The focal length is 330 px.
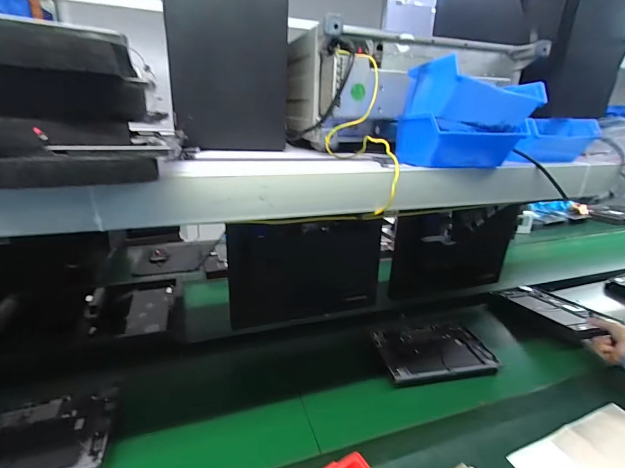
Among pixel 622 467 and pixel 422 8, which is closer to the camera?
pixel 622 467

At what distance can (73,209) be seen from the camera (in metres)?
0.30

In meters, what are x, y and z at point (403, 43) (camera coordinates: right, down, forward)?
(0.148, -0.310, 0.543)

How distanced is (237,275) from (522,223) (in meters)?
1.29

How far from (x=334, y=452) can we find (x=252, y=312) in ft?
1.02

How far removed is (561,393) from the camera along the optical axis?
0.60 m

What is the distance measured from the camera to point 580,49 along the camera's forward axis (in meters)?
0.62

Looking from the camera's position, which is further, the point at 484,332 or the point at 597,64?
the point at 484,332

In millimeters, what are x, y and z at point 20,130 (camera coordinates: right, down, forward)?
(-217, -77, 248)

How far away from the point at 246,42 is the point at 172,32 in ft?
0.34

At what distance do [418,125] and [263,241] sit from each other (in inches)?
15.14

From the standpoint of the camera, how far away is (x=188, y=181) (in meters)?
0.33

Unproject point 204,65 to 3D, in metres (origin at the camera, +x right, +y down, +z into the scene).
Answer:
(-0.155, -0.243, 0.483)

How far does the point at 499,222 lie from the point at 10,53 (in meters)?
0.95

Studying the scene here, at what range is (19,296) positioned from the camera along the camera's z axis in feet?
2.88

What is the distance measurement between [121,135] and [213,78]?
25.4 cm

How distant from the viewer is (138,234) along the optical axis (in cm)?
146.7

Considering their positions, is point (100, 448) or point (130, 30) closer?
point (100, 448)

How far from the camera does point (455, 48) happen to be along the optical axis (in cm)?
57.7

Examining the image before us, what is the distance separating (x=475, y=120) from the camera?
0.39 m

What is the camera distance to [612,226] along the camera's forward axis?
1328 mm

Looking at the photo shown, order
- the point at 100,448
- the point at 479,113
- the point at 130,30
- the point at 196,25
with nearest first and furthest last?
1. the point at 479,113
2. the point at 196,25
3. the point at 100,448
4. the point at 130,30

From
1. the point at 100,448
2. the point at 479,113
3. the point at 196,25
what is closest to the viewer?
the point at 479,113
